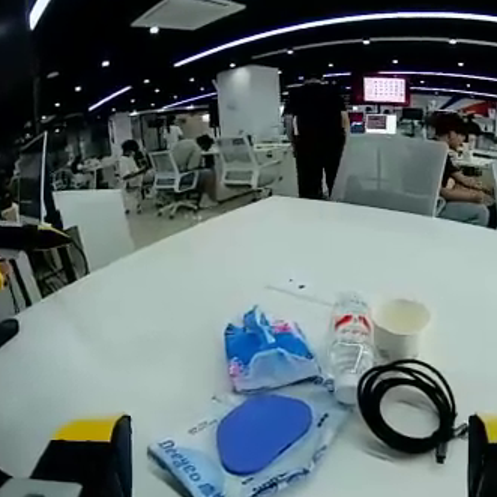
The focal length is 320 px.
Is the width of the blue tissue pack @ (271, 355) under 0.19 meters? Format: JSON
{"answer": true}
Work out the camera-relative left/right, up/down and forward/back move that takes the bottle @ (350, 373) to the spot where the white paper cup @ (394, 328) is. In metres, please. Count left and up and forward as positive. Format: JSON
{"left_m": -0.065, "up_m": 0.045, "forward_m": 0.041}
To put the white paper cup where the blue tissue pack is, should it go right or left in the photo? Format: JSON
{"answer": "left"}
